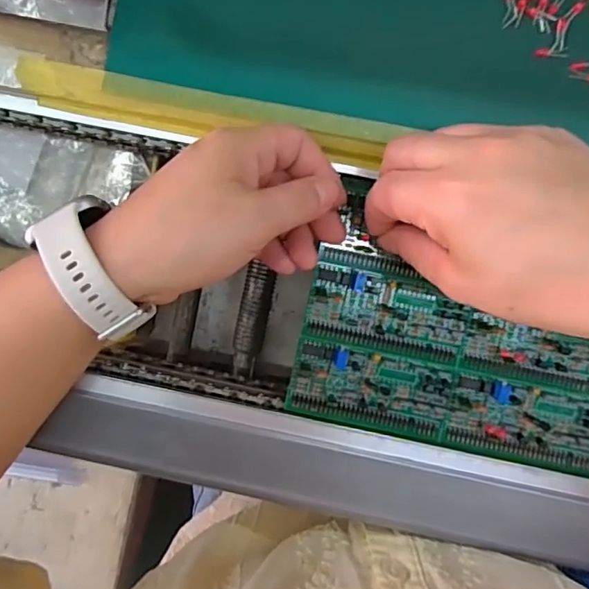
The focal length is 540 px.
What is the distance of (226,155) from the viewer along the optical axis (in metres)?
0.224

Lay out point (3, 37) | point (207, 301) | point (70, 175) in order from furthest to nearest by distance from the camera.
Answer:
point (207, 301)
point (70, 175)
point (3, 37)

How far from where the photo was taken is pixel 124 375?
0.293 meters

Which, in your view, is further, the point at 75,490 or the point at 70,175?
the point at 75,490

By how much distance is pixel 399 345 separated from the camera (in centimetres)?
30.2

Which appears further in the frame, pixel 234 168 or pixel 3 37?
pixel 3 37

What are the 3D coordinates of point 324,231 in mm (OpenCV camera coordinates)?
(12, -33, 275)

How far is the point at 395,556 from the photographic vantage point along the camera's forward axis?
11.50 inches

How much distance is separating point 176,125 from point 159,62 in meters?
0.032

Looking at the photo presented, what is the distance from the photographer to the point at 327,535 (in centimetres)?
31.8

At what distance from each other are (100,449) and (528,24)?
0.304 meters

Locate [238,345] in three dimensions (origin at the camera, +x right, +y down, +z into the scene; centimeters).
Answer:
(-4.0, 3.3, 36.3)

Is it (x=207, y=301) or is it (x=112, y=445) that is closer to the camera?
(x=112, y=445)

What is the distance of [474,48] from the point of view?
279 mm

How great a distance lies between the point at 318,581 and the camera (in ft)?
0.938

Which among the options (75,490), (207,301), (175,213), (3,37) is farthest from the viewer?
(75,490)

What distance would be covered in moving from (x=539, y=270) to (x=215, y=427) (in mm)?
173

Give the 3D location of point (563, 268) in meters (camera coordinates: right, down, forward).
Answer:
(0.093, -0.011, 0.212)

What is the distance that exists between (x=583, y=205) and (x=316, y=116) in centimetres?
11.8

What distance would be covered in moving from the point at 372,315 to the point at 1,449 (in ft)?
0.652

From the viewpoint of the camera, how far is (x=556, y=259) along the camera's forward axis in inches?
8.31

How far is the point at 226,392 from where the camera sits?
300 millimetres

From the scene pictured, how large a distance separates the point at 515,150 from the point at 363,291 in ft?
0.352
